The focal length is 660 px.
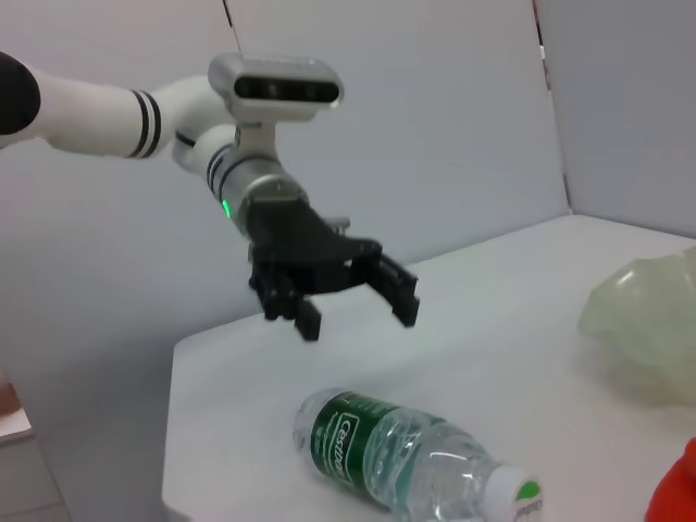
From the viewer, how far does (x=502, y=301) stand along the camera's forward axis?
2.365ft

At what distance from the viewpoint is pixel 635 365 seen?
0.517 meters

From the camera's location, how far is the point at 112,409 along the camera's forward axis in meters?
0.905

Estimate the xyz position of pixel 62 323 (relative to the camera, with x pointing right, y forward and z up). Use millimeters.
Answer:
(-380, 862, -79)

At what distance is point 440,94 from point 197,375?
492 mm

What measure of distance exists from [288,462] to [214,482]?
0.059 m

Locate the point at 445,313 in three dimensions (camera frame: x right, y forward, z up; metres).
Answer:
(0.100, 0.733, -0.057)

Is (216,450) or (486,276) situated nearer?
(216,450)

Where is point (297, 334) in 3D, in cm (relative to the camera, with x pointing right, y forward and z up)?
(-7.0, 79.0, -8.6)

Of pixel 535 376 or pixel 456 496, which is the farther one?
pixel 535 376

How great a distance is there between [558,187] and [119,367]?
0.674 m

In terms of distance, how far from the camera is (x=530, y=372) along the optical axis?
551mm

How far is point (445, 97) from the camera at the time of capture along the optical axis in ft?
2.984

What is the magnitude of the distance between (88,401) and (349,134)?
504mm

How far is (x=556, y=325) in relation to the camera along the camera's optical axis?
24.66 inches

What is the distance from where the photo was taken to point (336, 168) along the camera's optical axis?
2.947ft

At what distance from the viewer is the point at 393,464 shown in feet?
1.292

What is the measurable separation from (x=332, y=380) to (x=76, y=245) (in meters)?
0.411

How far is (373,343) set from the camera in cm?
70.2

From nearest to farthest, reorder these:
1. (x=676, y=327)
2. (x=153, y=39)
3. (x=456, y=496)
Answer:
(x=456, y=496) < (x=676, y=327) < (x=153, y=39)

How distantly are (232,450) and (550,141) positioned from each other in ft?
2.144

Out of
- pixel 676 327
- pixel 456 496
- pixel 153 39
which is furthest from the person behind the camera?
pixel 153 39

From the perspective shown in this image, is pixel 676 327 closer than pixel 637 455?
No
